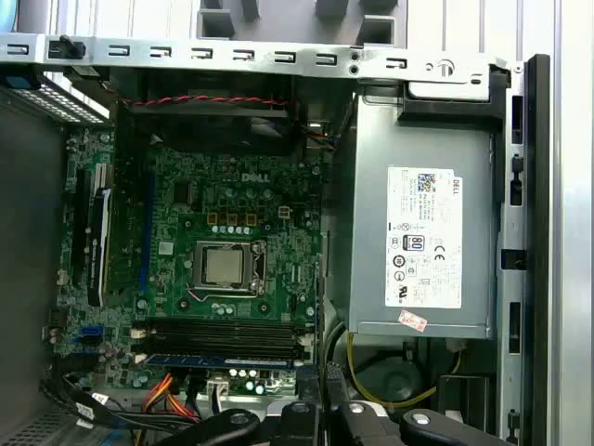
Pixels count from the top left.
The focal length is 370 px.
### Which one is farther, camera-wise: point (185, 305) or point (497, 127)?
Point (185, 305).

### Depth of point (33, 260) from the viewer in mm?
315 millimeters.

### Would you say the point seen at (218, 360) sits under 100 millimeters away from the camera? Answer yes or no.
No.

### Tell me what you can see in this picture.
I see the inside of an open computer case, with a green circuit board on the left, a metal power supply with a white label on the right, and dark gripper parts at the bottom edge.

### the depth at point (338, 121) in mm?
284 millimeters.

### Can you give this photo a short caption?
An open Dell desktop computer seen from above, with its internal parts exposed.

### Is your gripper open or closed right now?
It looks closed.

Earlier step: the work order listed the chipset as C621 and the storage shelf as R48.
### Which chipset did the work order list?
The work order listed the chipset as C621.

